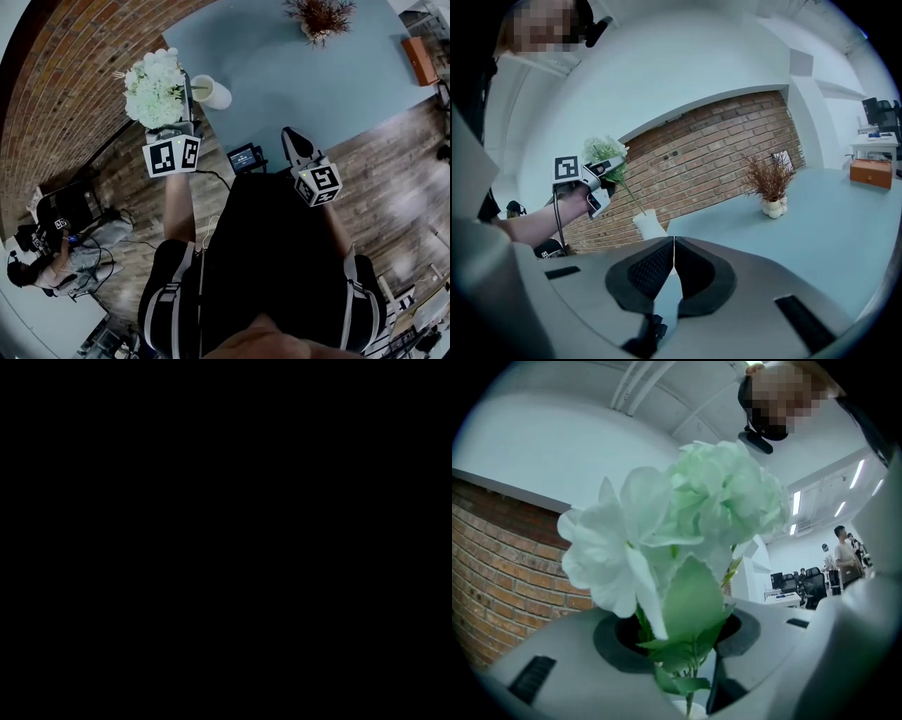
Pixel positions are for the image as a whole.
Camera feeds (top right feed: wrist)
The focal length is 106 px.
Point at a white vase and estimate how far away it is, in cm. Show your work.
Position in the image: (649, 224)
Edge pixels: (638, 232), (658, 222)
Size in pixels = √((658 − 638)² + (232 − 222)²) = 22 px
True size ≈ 6.9 cm
Distance = focal length × true size / size in pixels = 106 × 6.9 / 22 = 33.2 cm
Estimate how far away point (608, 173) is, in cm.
26.1
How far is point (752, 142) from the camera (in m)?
0.635
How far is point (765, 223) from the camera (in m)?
0.346
